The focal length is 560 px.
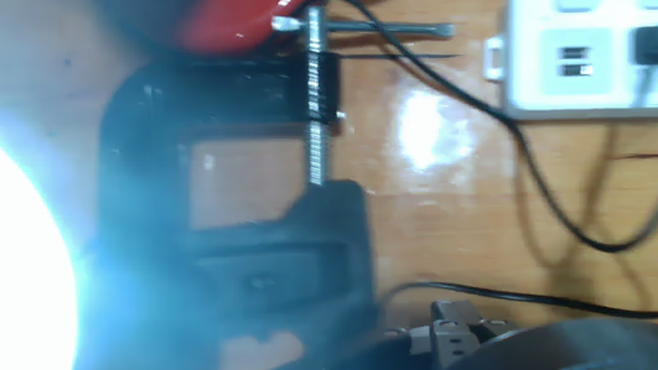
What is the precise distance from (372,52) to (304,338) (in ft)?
0.54

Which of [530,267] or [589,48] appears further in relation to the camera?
[530,267]

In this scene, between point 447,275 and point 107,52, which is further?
point 107,52

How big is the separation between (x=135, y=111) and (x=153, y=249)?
0.260 feet

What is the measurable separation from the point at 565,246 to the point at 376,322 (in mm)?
114

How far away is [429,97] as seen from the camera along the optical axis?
321 millimetres

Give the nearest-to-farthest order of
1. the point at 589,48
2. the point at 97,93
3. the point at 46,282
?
the point at 46,282 < the point at 589,48 < the point at 97,93

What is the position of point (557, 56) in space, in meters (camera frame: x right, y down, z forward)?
(0.117, -0.066, 0.283)

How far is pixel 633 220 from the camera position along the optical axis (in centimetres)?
30.3

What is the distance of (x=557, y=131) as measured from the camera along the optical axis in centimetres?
31.0

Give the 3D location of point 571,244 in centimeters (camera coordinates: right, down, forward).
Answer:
(13.5, 3.3, 30.7)

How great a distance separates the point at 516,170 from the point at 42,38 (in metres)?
0.29

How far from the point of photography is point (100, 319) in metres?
0.31

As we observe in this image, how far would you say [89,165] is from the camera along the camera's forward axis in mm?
346

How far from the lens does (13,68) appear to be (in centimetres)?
35.5

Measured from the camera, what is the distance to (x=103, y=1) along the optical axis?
1.146 feet

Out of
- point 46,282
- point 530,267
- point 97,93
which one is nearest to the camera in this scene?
point 46,282

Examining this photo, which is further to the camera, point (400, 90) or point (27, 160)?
point (27, 160)

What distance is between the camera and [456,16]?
32.1 cm

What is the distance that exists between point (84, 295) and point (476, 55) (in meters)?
0.26

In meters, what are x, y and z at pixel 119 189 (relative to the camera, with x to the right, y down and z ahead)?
(-0.115, 0.003, 0.317)

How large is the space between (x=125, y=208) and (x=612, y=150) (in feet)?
0.89

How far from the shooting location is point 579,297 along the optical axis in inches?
12.01
